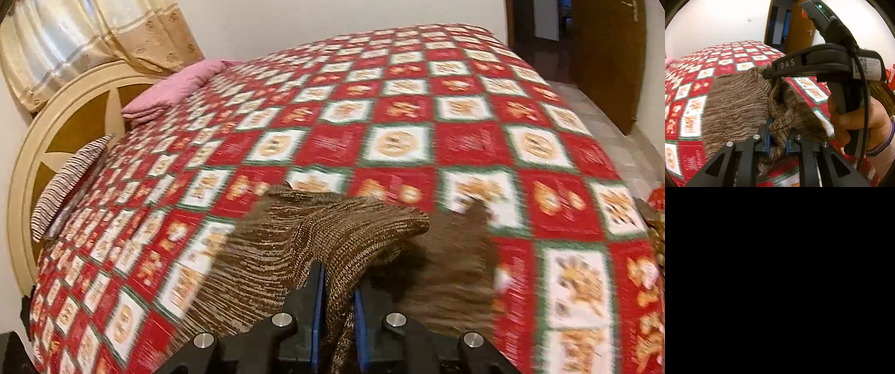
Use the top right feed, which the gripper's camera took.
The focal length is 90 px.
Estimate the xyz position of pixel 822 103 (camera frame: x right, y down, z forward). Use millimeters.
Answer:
(139, 17, 247)

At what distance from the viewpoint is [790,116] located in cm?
9.9

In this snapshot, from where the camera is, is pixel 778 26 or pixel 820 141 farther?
pixel 778 26

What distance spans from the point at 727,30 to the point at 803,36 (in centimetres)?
181.5

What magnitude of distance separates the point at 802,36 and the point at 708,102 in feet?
8.039

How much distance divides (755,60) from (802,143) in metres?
0.445

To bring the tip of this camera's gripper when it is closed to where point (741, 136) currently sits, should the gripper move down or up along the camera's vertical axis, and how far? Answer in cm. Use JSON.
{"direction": "down", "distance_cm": 2.1}

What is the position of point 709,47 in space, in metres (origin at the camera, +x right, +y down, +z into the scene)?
(-0.821, -0.608, 0.691)

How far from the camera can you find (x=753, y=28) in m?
1.531

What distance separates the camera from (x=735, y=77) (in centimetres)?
18.8

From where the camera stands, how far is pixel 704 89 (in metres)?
0.217

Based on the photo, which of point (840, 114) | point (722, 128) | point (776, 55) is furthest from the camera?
point (776, 55)

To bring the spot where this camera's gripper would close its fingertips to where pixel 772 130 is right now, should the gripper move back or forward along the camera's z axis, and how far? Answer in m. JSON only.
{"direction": "back", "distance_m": 0.044}

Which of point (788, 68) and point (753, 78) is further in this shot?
point (753, 78)

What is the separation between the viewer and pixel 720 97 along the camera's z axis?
0.492 ft

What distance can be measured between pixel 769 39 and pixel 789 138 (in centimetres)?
415.5

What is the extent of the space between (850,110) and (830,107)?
2.8cm

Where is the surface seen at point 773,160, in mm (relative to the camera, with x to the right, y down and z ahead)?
(-5, 73, 84)

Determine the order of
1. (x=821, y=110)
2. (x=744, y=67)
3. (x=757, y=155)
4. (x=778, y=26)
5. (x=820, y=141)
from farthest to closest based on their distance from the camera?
1. (x=778, y=26)
2. (x=744, y=67)
3. (x=821, y=110)
4. (x=820, y=141)
5. (x=757, y=155)

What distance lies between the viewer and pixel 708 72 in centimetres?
28.8

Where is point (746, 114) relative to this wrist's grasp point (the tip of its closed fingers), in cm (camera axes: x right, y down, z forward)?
(-4.9, -0.9, 0.1)

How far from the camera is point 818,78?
0.237 feet

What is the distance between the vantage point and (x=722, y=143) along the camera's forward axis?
0.312 feet

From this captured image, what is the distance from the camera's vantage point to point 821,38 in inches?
58.95

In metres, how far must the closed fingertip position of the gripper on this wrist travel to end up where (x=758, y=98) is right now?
0.049

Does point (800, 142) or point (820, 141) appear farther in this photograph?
point (820, 141)

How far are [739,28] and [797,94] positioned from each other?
209.0 cm
